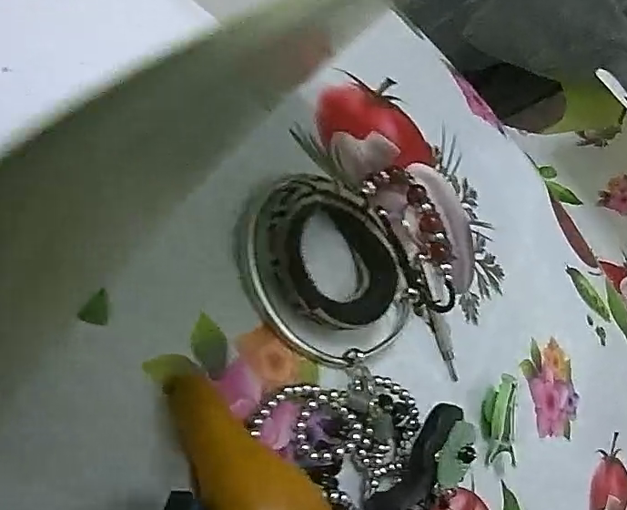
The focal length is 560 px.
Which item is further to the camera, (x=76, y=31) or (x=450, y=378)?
(x=450, y=378)

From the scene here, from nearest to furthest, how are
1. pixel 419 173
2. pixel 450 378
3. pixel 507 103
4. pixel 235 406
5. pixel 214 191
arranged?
pixel 235 406 < pixel 214 191 < pixel 450 378 < pixel 419 173 < pixel 507 103

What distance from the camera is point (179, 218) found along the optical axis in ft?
0.500

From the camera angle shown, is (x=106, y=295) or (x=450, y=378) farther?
(x=450, y=378)

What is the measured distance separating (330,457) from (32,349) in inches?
3.46

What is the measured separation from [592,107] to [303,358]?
0.583 m

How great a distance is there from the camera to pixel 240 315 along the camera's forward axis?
0.153m

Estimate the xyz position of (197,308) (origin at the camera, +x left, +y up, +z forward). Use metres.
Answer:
(0.031, -0.014, 0.145)

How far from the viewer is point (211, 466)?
11.5 centimetres

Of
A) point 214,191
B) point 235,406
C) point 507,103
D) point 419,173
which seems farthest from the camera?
point 507,103

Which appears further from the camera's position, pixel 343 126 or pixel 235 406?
pixel 343 126

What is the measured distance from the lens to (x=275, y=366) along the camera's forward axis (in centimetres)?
15.4

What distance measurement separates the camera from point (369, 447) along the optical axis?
16.0 centimetres

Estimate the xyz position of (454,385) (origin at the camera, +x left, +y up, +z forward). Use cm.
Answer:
(-5.4, -4.8, 20.6)

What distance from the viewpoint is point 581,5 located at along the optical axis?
0.567 m

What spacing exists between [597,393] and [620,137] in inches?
15.82

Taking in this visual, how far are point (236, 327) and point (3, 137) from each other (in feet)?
0.269

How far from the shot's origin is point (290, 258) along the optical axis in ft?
0.510

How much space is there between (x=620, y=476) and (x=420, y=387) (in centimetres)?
19.6

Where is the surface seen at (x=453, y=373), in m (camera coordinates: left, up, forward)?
(-0.054, -0.044, 0.208)

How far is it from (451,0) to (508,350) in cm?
64.5

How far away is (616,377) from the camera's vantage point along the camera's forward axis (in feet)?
1.026

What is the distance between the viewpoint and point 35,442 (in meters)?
0.106
